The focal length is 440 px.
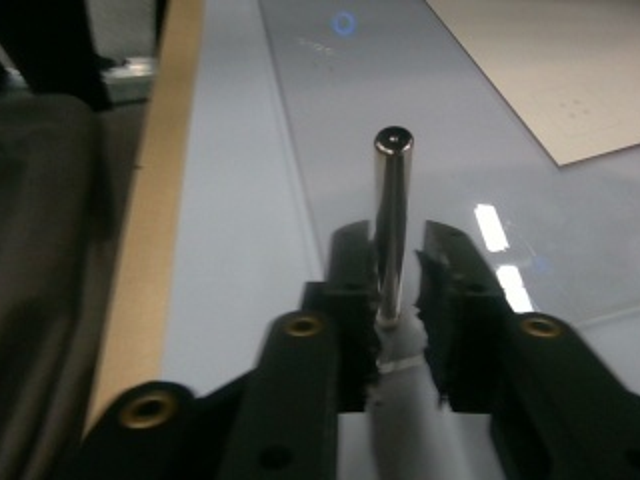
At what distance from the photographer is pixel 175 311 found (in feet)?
0.436

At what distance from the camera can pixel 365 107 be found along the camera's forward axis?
17.4cm

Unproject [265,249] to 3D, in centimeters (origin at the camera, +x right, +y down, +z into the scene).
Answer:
(-1.7, 0.3, 14.1)

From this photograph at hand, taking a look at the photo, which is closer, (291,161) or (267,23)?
(291,161)

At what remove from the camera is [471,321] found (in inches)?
2.83

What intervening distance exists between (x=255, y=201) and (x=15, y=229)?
0.125 meters

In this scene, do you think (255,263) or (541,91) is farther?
(541,91)

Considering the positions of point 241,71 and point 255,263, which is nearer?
point 255,263

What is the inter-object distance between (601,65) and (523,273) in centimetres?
11.5

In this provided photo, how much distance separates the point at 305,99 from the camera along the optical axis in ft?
0.590

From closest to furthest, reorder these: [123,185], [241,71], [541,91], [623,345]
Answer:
[623,345]
[541,91]
[241,71]
[123,185]

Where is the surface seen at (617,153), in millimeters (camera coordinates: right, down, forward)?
(108, -32, 149)

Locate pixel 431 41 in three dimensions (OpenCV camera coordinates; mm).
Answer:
(51, -91, 195)

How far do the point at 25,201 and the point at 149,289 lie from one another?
11.7 centimetres

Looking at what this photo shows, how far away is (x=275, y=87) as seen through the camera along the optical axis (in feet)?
0.612

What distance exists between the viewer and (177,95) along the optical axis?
190 mm

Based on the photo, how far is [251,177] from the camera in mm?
159

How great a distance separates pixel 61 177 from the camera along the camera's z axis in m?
0.229

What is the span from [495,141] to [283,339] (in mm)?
126

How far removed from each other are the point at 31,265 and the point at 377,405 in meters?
0.166

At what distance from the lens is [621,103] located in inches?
6.40

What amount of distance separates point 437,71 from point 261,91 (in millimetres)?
76

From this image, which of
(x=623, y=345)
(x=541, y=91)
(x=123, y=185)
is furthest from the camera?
(x=123, y=185)
